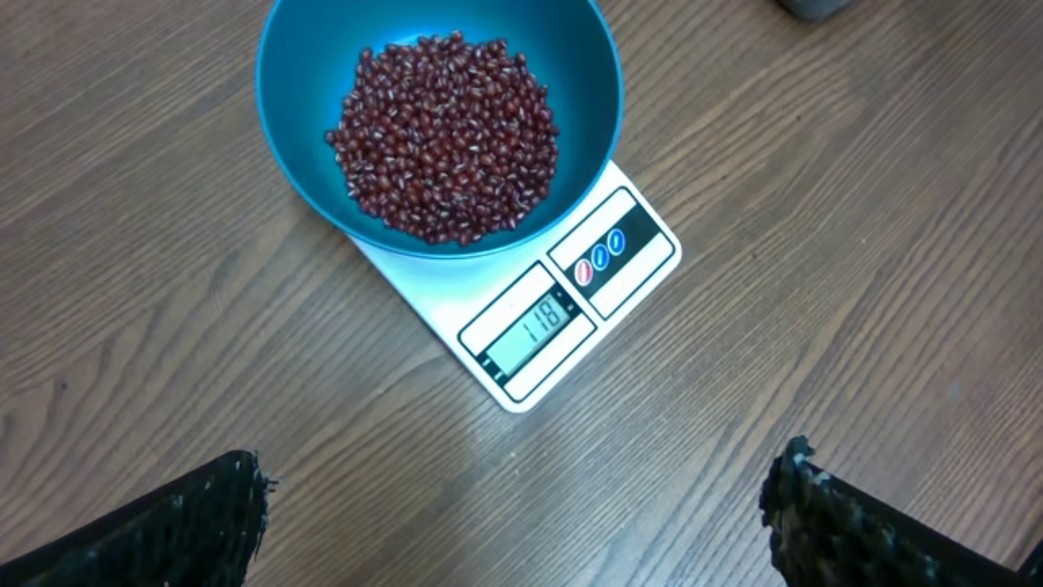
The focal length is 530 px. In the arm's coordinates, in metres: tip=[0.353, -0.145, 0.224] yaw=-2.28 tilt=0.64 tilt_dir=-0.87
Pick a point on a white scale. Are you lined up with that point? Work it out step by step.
White scale: pixel (523, 307)
Spot straight below the gripper: (475, 416)
Offset right in the image ~ 0.027 m
Offset up in the image ~ 0.064 m
Image right, in the arm's axes = (cos(yaw), sin(yaw)) = (cos(-2.28), sin(-2.28)) = (-0.651, -0.759)
Image up, in the arm's axes = (-sin(yaw), cos(yaw)) = (0.759, -0.651)
Move = offset right * image right + offset up * image up = 0.027 * (-0.651, -0.759) + 0.064 * (0.759, -0.651) = (0.031, -0.062) m
Goal = tip + move = (0.353, -0.145) + (0.031, -0.062) = (0.384, -0.207) m
Distance to move = sqrt(0.031**2 + (-0.062)**2) = 0.069 m
Lined up (within 0.02 m)? 0.069 >= 0.02, so no
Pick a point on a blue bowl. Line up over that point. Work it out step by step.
Blue bowl: pixel (316, 35)
Spot straight below the gripper: (475, 416)
Offset right in the image ~ -0.087 m
Offset up in the image ~ 0.190 m
Image right, in the arm's axes = (cos(yaw), sin(yaw)) = (cos(-2.28), sin(-2.28)) = (-0.651, -0.759)
Image up, in the arm's axes = (-sin(yaw), cos(yaw)) = (0.759, -0.651)
Move = offset right * image right + offset up * image up = -0.087 * (-0.651, -0.759) + 0.190 * (0.759, -0.651) = (0.201, -0.058) m
Goal = tip + move = (0.353, -0.145) + (0.201, -0.058) = (0.554, -0.203) m
Distance to move = sqrt(0.201**2 + (-0.058)**2) = 0.209 m
Lined up already (within 0.02 m)? 0.209 >= 0.02, so no
